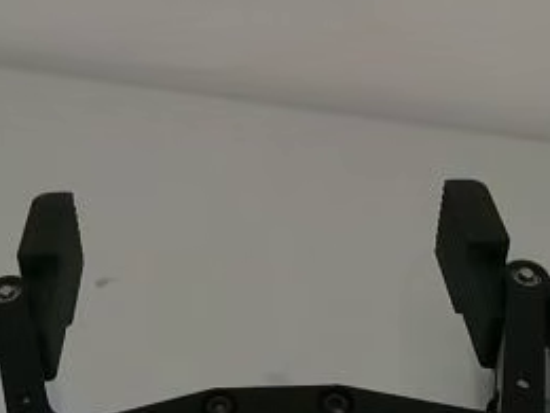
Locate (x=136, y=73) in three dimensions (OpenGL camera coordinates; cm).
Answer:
(-8.2, 7.9, -48.5)

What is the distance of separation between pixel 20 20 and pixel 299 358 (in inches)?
10.84

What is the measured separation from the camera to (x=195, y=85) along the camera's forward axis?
1.575 feet

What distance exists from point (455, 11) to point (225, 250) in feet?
0.55

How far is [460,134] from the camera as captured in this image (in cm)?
45.4

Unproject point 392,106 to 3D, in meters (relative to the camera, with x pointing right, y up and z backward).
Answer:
(0.064, 0.055, -0.460)

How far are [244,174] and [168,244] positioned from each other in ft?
0.21

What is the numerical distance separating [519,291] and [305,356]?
7.46 inches

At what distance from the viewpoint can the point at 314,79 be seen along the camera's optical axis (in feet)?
1.51

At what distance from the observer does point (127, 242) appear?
14.94 inches

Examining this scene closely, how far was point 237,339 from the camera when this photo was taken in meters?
0.34

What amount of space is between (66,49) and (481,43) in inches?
9.36

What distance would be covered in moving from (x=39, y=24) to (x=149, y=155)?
0.12 metres

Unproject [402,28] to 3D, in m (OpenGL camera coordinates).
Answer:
(0.066, 0.093, -0.428)

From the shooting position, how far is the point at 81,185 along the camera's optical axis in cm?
41.0

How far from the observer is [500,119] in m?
0.45

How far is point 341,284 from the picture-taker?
0.36 m

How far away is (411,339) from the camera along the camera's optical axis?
0.34 meters
